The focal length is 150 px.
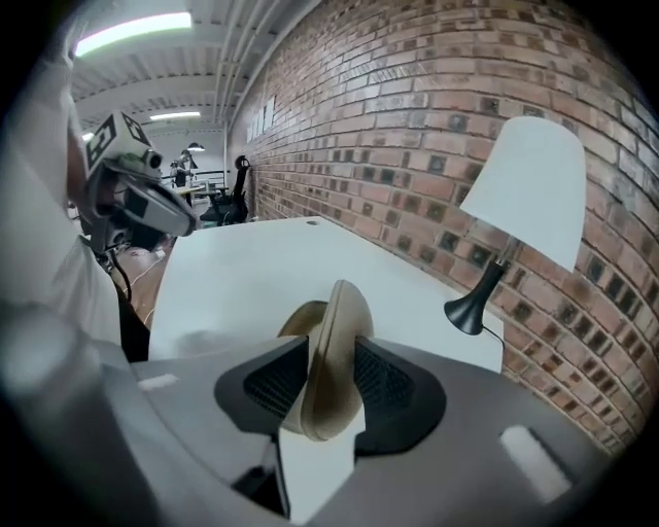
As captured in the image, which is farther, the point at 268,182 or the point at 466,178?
the point at 268,182

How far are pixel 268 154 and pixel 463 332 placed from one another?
1668 mm

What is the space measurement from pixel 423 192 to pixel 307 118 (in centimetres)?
76.5

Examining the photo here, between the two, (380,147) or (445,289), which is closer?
(445,289)

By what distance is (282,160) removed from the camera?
0.979m

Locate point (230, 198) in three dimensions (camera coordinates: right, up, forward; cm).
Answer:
(-140.2, 89.4, 185.9)

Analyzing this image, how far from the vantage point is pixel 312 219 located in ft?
2.270

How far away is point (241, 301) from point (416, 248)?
45.8 centimetres

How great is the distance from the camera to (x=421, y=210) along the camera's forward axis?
0.385m

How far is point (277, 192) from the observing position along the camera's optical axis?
115.3cm

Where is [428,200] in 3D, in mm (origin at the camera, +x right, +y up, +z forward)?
(262, 167, 362)

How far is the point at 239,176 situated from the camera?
5.253 ft

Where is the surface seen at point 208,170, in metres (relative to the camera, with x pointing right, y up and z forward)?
(-3.830, 2.882, 3.710)

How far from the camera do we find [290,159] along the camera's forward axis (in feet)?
2.893

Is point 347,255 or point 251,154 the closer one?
point 347,255

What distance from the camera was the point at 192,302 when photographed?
8.82 inches

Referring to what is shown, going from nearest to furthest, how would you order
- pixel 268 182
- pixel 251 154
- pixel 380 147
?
pixel 380 147 < pixel 268 182 < pixel 251 154

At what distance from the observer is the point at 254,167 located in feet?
5.196

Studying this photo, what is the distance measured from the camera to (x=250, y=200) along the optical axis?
197.4 centimetres

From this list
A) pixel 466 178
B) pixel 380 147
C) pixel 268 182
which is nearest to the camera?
pixel 466 178

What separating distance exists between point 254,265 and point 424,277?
1.444 ft

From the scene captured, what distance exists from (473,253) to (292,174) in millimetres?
1000

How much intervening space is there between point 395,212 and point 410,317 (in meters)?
0.323
